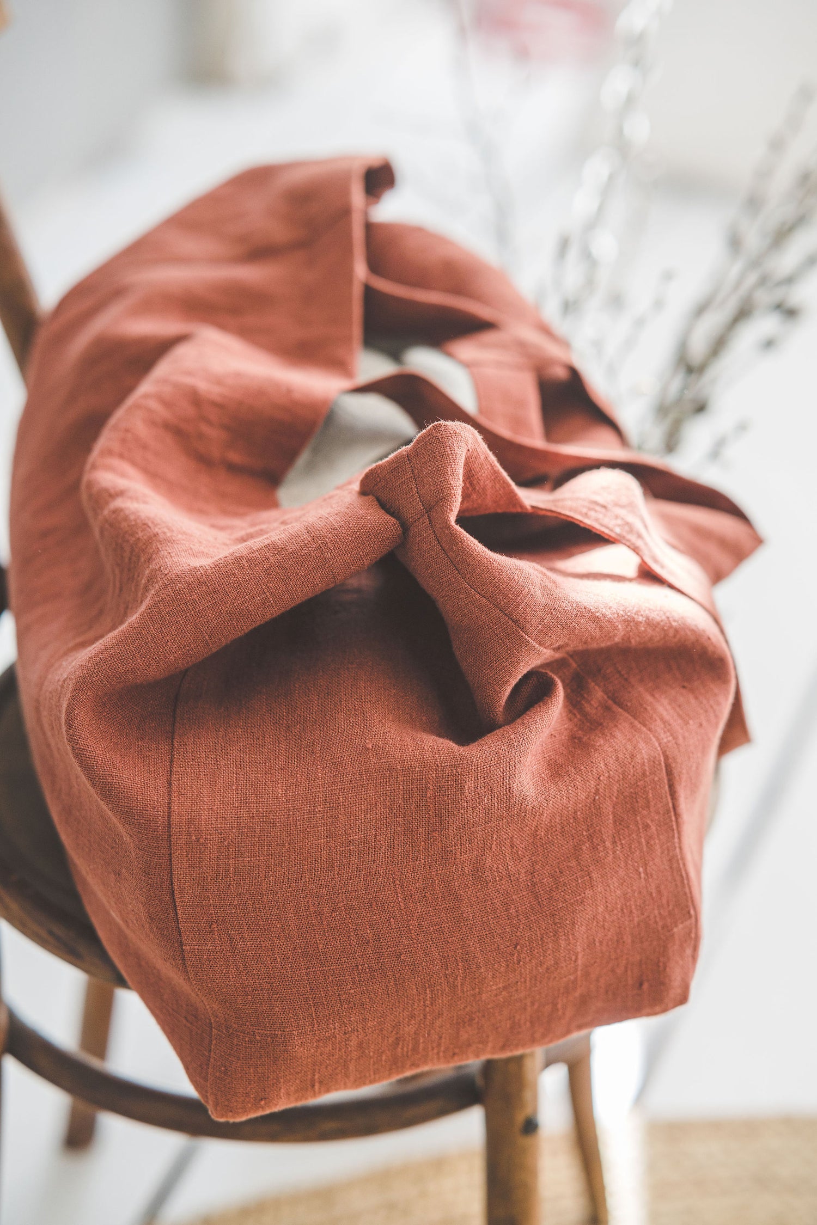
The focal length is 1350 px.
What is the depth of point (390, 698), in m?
0.542
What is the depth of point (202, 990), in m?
0.506
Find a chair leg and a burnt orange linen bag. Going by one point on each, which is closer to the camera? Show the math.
Chair leg: pixel (91, 1047), depth ~ 95.2 cm
Burnt orange linen bag: pixel (357, 658), depth ~ 55.2 cm
Depths: 55.2 < 95.2
Closer to the camera: burnt orange linen bag
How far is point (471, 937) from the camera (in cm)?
51.6
